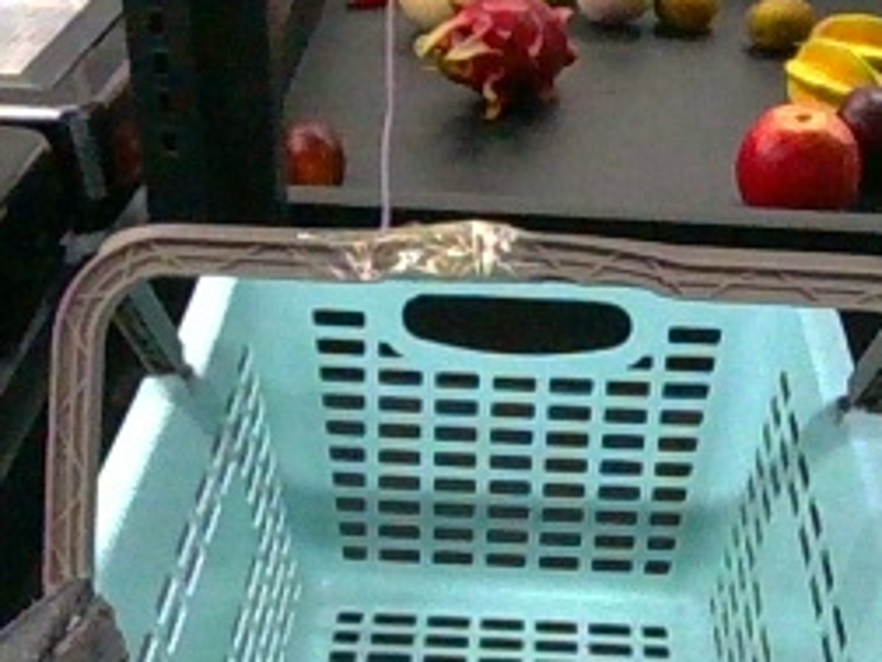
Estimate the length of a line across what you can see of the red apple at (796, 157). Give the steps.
True span ≈ 9.6 cm
Edges: (736, 157), (859, 157)
Apparent span = 859 − 736 = 123 px
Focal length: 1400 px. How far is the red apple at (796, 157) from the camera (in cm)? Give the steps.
Distance = focal length × true span / apparent span = 1400 × 9.6 / 123 = 109.3 cm
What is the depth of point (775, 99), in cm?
134.7
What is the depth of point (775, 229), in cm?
98.4
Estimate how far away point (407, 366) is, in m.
0.690
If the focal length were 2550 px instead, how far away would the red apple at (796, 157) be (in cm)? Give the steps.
Distance = focal length × true span / apparent span = 2550 × 9.6 / 123 = 199.0 cm
